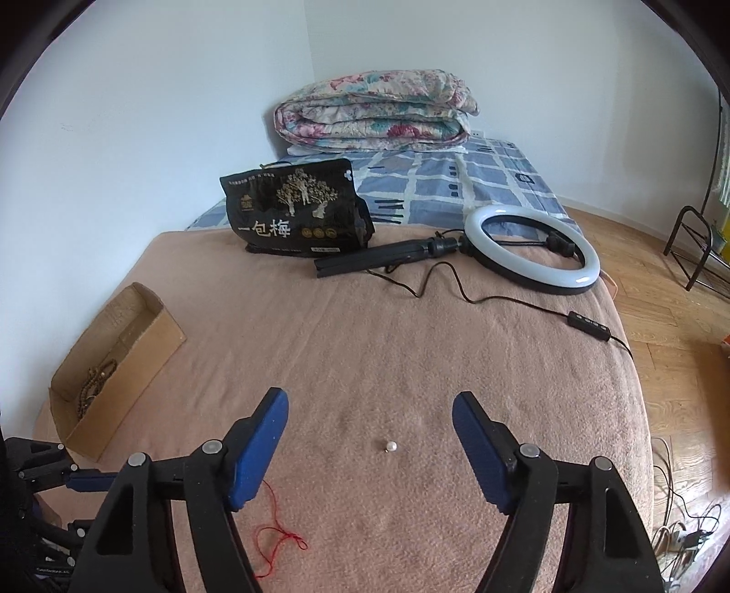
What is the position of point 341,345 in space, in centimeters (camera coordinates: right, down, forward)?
(-2.9, 3.1, 31.2)

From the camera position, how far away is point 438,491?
194 millimetres

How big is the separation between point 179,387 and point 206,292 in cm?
17.8

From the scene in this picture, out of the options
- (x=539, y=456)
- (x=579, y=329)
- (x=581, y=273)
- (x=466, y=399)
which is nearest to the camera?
(x=539, y=456)

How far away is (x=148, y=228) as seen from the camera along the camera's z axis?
53.7 centimetres

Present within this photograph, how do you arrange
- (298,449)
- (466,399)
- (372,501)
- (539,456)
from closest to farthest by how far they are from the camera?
(539,456), (466,399), (372,501), (298,449)

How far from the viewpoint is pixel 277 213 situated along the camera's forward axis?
392mm

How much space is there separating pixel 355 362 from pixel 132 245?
2.123ft

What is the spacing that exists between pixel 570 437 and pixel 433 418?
5.72 inches

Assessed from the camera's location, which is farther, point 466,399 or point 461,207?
point 461,207

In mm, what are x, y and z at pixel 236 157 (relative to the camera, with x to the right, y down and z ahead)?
(-453, -553, 784)

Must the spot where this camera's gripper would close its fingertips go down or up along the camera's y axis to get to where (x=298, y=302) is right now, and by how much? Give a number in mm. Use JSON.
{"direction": "up", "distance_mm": 56}

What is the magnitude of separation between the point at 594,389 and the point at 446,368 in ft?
0.595

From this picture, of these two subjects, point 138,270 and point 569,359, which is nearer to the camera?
point 569,359

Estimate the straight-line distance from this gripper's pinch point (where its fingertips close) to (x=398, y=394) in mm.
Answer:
143

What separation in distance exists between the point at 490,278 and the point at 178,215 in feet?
2.579

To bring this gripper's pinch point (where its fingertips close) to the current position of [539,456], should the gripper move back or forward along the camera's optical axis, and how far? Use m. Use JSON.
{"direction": "back", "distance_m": 0.066}

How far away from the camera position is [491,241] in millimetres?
372

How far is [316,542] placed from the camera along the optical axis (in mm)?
172

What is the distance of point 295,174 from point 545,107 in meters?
1.378

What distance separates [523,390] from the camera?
0.811ft

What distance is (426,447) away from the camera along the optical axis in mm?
224

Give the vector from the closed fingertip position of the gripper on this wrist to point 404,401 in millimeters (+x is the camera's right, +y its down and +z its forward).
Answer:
(34, 44, 129)

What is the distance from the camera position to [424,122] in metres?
0.797

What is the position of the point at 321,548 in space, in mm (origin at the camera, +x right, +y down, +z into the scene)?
(-37, 187, 168)

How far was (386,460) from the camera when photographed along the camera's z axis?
221 mm

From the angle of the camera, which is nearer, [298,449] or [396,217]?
[298,449]
